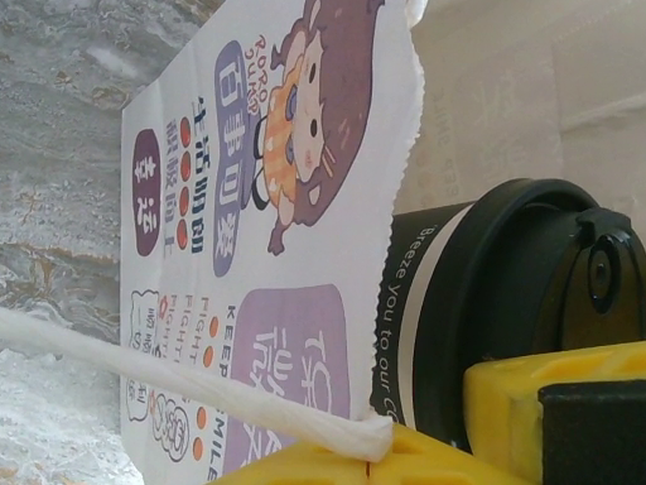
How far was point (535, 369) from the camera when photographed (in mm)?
79

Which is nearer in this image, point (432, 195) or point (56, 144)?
point (432, 195)

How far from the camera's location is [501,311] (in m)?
0.099

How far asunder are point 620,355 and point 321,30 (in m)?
0.088

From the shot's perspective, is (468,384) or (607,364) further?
(468,384)

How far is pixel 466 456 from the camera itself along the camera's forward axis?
0.237ft

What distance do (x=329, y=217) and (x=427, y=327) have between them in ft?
0.103

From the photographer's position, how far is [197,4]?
382mm

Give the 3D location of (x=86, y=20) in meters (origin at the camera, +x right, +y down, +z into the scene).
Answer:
(-0.160, -0.150, 0.352)

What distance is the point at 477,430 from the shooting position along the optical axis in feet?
0.285

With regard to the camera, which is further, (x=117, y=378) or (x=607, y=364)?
(x=117, y=378)

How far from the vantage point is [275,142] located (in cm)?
13.1

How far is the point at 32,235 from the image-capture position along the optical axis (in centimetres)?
31.8

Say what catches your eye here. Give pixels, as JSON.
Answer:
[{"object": "bag", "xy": [202, 152]}]

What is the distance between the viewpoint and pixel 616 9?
0.171 meters

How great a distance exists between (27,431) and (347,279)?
29.2 cm

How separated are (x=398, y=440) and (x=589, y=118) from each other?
0.512ft

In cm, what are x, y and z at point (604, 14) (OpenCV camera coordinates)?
(10.1, -8.2, 17.3)
